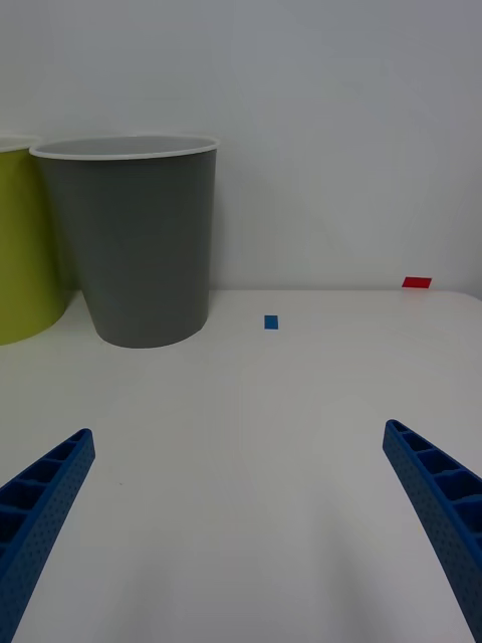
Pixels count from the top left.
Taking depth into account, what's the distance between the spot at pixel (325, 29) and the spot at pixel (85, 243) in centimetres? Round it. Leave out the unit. 36
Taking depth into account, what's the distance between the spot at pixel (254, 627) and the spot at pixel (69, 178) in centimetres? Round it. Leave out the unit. 40
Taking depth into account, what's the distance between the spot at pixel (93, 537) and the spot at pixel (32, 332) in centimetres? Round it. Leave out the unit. 34
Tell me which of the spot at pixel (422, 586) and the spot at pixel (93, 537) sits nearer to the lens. spot at pixel (422, 586)
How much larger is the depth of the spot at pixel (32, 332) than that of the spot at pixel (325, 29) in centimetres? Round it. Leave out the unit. 10
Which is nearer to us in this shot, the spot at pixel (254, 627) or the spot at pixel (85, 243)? spot at pixel (254, 627)
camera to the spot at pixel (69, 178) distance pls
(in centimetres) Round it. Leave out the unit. 39
